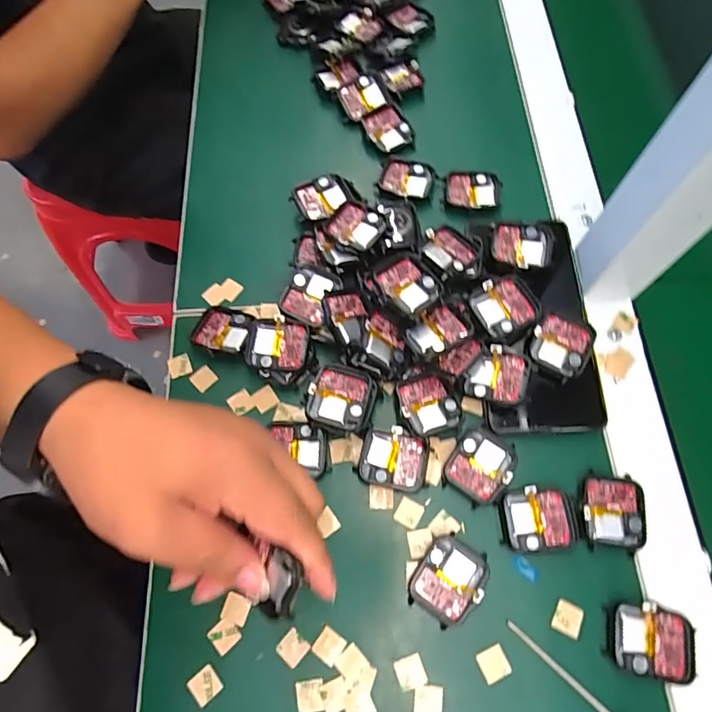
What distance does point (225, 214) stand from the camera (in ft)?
1.669

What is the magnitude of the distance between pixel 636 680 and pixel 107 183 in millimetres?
734

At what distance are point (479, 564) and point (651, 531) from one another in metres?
0.107

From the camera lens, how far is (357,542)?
307 mm

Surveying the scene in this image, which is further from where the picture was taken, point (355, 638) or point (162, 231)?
point (162, 231)

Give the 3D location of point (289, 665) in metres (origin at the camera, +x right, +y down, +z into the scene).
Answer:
(-0.038, 0.179, 0.281)

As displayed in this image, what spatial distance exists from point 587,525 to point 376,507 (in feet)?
0.424

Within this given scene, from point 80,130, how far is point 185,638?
22.66 inches

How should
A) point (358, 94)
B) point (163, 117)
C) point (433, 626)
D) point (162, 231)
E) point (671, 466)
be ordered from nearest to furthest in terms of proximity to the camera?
point (433, 626) < point (671, 466) < point (358, 94) < point (163, 117) < point (162, 231)

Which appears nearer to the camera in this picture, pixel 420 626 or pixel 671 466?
pixel 420 626

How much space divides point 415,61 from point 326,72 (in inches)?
3.15

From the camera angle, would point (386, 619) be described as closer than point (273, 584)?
No

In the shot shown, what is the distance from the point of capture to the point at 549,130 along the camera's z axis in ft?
3.122

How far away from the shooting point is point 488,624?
28.6cm

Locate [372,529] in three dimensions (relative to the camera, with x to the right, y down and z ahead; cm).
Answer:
(1.1, 11.0, 30.9)

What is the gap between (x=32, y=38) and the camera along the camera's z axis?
46.1cm

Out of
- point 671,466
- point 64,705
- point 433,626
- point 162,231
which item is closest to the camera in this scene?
point 64,705

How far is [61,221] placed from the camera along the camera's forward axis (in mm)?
799

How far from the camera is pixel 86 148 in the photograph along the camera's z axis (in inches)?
23.53

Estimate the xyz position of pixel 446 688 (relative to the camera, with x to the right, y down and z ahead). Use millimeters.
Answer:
(51, 189, 276)

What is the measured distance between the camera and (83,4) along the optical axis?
46.4 cm

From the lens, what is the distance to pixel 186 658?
0.283m

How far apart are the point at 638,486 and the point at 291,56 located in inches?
18.50
